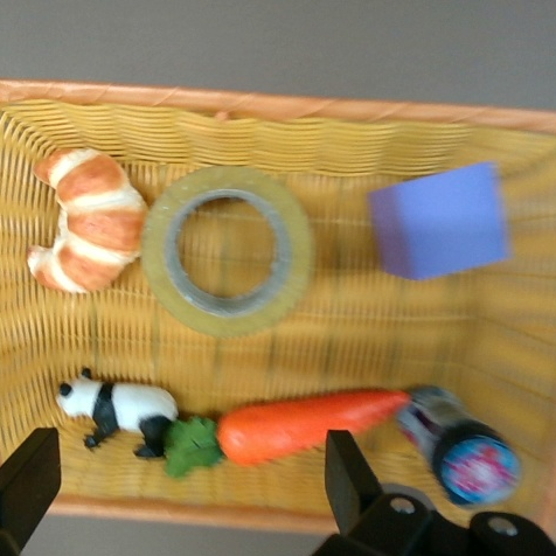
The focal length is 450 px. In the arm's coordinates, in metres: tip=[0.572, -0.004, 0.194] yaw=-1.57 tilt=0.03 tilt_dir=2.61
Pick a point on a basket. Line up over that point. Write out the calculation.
Basket: at (495, 333)
Going straight down, the gripper lands at: (212, 337)
Offset right in the image ≈ 0.209 m
Offset up in the image ≈ 0.004 m
Image right, in the arm's axes = (cos(yaw), sin(yaw)) = (cos(-1.57), sin(-1.57)) = (0.001, -1.000)
Image up, in the arm's axes = (-sin(yaw), cos(yaw)) = (1.000, 0.001)
Move = offset right × image right + offset up × image up = 0.209 × (0.001, -1.000) + 0.004 × (1.000, 0.001) = (0.004, -0.209) m
Goal = tip + move = (0.572, -0.004) + (0.004, -0.209) = (0.576, -0.213) m
Length of the move = √(0.004² + (-0.209)²) = 0.209 m
Lined up already (within 0.02 m)? 0.209 ≥ 0.02, so no
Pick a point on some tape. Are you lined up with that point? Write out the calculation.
Tape: at (210, 314)
Going straight down, the gripper lands at: (212, 337)
Offset right in the image ≈ 0.001 m
Offset up in the image ≈ 0.026 m
Image right, in the arm's axes = (cos(yaw), sin(yaw)) = (cos(-1.57), sin(-1.57)) = (0.001, -1.000)
Image up, in the arm's axes = (-sin(yaw), cos(yaw)) = (1.000, 0.001)
Move = offset right × image right + offset up × image up = 0.001 × (0.001, -1.000) + 0.026 × (1.000, 0.001) = (0.026, -0.001) m
Goal = tip + move = (0.572, -0.004) + (0.026, -0.001) = (0.598, -0.005) m
Length of the move = √(0.026² + (-0.001)²) = 0.026 m
Lined up (within 0.02 m)? 0.026 ≥ 0.02, so no
